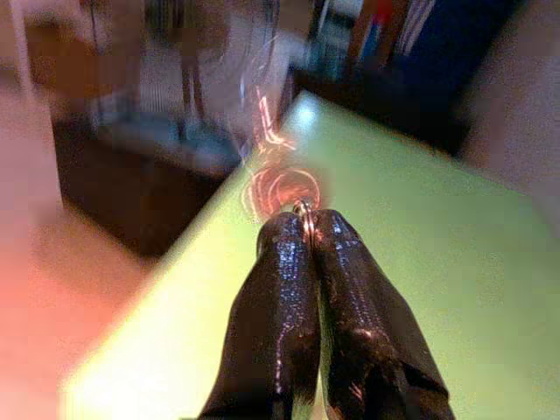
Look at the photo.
What's the camera's distance to the surface at (104, 387)? A rough figure will do. Reply in plain English.
Answer:
Somewhere near 20 cm.
How far does the surface at (369, 295) sit from the surface at (150, 104)? A rough figure will do. Reply in plain English.
Answer:
~102 cm
What's the camera depth reading for the surface at (260, 284)? A rough figure will do. Reply in plain English.
Answer:
The surface at (260, 284) sits about 7 cm away.
Is the distance from the camera to the surface at (150, 104) greater than the distance to the surface at (298, 259)? Return a boolean.
Answer:
true
Depth reading at the surface at (369, 295)? A rough figure will do. Reply in plain English.
Answer:
I'd say 6 cm.
